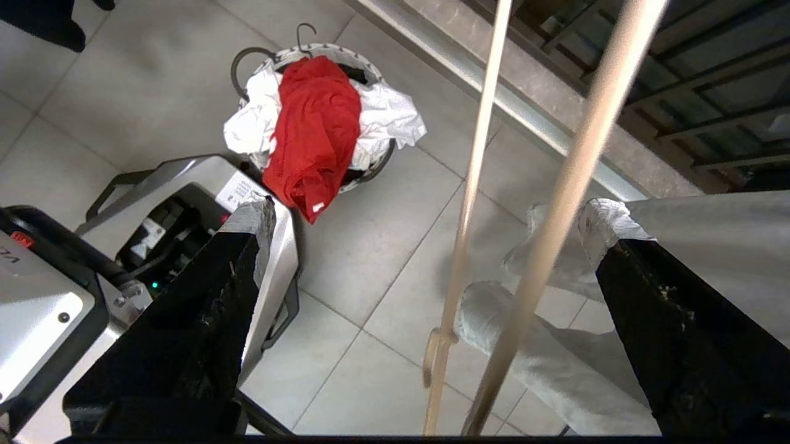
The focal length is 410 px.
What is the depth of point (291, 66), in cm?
98.3
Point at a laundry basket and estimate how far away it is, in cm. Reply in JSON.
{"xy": [360, 69], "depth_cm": 104.4}
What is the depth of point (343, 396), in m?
1.444
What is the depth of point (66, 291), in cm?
40.6
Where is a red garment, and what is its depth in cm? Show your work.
Location: (316, 130)
Edge pixels: (301, 211), (328, 59)
Apparent span = √((328 − 301)² + (211 − 59)²) = 154 px
Physical span ≈ 38.4 cm
Distance = focal length × physical span / apparent span = 410 × 38.4 / 154 = 102.2 cm
